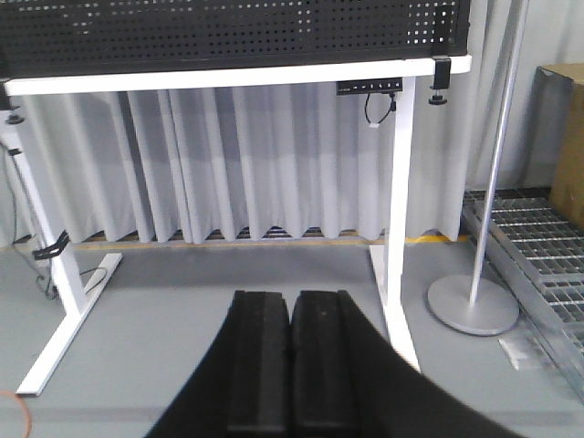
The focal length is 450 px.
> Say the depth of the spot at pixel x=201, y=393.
It's 8.1 cm away.
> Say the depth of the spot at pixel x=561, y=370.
It's 125.2 cm away.
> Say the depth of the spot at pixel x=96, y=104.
It's 169.3 cm away.
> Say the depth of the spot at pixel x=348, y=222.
It's 189.3 cm away.
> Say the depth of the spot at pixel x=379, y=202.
It's 179.4 cm away.
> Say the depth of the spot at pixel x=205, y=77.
It's 92.4 cm away.
